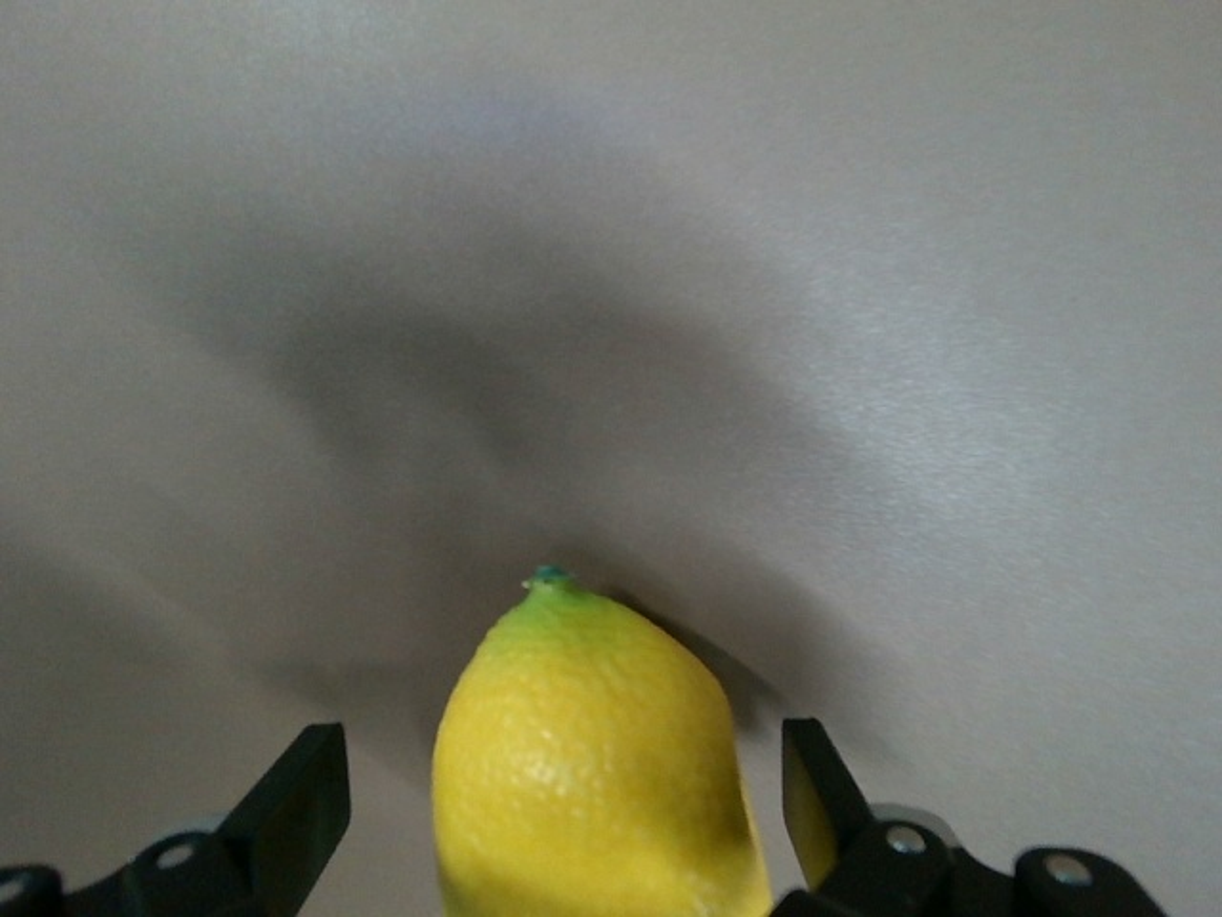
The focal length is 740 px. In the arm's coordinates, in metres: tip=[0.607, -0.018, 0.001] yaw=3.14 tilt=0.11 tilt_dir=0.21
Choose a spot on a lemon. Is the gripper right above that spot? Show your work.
Lemon: pixel (583, 765)
Spot straight below the gripper: (567, 730)
Gap right in the picture ≈ 0.010 m
Gap up in the picture ≈ 0.017 m (as if seen from straight overhead; perspective puts the point's pixel below the landing spot)
Picture right, in the arm's axes = (cos(yaw), sin(yaw)) = (cos(3.14), sin(3.14)) = (-1.000, 0.002)
Picture up, in the arm's axes = (-sin(yaw), cos(yaw)) = (-0.002, -1.000)
Move = gap right × picture right + gap up × picture up = 0.010 × (-1.000, 0.002) + 0.017 × (-0.002, -1.000) = (-0.010, -0.017) m
New position = tip + move = (0.607, -0.018) + (-0.010, -0.017) = (0.597, -0.035) m
Length of the move = √((-0.010)² + (-0.017)²) = 0.01972 m
Lined up (within 0.02 m)? 0.01972 < 0.02, so yes
